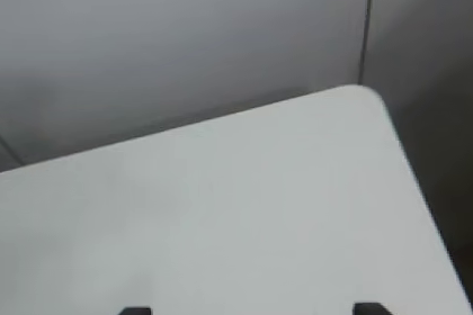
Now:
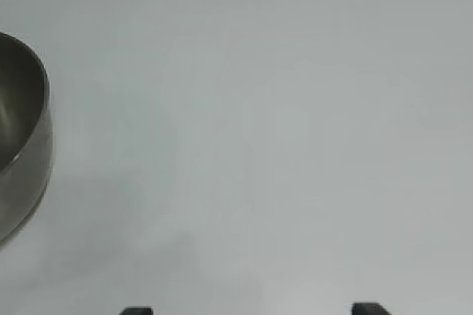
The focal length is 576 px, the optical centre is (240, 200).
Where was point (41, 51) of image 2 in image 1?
out of view
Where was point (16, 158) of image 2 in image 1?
out of view
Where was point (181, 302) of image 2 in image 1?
out of view
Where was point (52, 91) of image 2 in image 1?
out of view
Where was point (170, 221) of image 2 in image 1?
out of view
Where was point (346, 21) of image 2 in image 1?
[177, 224]
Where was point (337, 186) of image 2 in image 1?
out of view
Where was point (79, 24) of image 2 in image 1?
out of view
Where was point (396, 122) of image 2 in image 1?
out of view
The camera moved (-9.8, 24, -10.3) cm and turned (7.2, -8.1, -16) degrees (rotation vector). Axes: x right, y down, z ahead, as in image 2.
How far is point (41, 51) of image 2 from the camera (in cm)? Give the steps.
Match in image 1: out of view, so can't triangulate
Estimated depth: about 53.5 cm
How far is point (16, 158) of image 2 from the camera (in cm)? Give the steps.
Match in image 1: out of view, so can't triangulate
Estimated depth: about 32.7 cm
